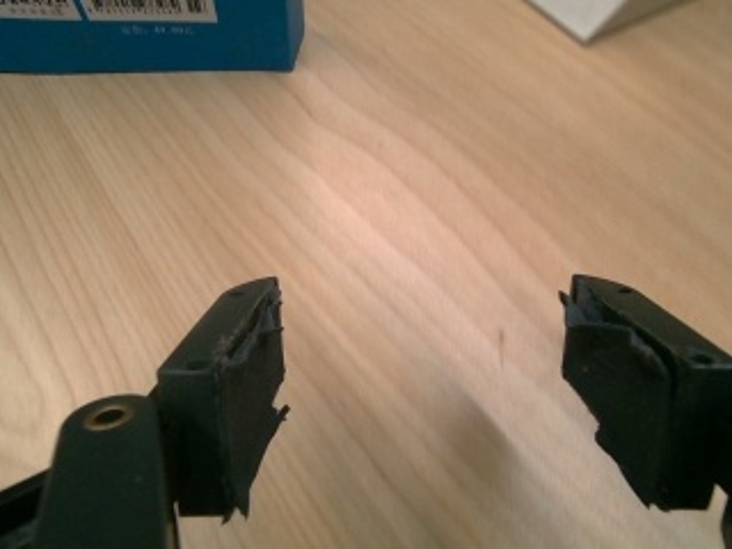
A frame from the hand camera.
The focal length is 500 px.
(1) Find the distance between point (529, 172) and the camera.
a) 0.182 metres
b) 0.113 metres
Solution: a
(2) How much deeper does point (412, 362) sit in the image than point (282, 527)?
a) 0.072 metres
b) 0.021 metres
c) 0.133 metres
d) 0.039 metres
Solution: b
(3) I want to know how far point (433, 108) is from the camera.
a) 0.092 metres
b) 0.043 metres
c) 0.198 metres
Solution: c
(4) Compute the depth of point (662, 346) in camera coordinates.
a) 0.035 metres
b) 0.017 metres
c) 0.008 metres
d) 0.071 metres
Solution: d
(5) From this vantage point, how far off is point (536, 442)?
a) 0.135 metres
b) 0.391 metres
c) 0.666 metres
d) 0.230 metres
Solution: a
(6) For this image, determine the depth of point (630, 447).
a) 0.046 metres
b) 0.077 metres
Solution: b
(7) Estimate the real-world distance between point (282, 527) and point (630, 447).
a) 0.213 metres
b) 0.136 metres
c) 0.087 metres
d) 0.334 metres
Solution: c
